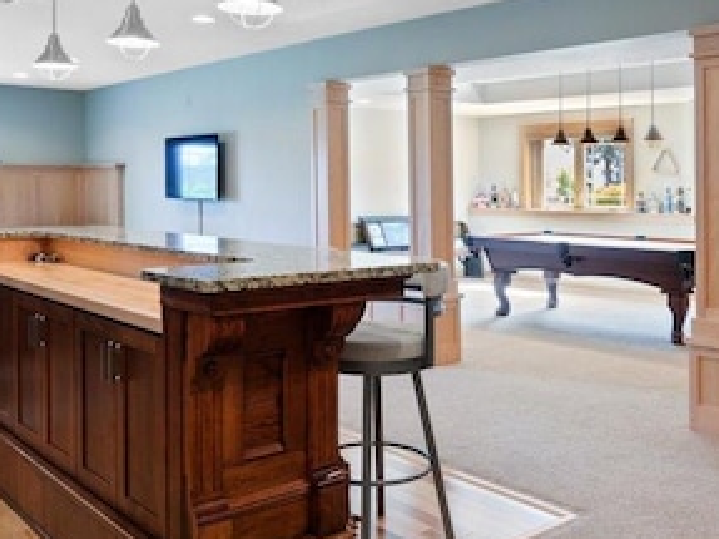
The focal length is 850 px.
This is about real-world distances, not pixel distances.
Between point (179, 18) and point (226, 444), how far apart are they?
4.16 metres

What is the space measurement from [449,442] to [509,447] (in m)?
0.29

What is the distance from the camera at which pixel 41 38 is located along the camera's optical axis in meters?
6.57

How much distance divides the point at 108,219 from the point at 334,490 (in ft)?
25.6

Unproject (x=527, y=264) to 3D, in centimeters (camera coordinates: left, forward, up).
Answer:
(-152, 764, 5)

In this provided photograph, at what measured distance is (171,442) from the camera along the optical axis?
7.48ft

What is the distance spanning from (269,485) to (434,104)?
379 centimetres

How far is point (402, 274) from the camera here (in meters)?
2.42

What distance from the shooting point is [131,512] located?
2558mm

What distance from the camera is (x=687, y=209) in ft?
30.8

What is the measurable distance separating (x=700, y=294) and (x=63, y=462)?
122 inches

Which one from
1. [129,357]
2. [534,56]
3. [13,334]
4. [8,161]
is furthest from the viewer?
[8,161]

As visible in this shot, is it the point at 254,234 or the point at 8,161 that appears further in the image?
the point at 8,161

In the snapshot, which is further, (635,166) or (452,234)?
(635,166)

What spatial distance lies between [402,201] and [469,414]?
6.68m

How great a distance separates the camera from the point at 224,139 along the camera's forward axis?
7674 mm

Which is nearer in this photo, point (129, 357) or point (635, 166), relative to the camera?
point (129, 357)

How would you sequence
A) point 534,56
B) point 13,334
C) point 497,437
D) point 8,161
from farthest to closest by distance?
1. point 8,161
2. point 534,56
3. point 497,437
4. point 13,334

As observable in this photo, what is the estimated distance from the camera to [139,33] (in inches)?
142

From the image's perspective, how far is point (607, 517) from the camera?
326cm

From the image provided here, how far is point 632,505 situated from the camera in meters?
3.38

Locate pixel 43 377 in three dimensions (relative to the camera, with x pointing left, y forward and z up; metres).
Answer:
(1.13, 3.13, -0.38)

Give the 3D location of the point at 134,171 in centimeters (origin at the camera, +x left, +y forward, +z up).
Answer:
(242, 922, 107)
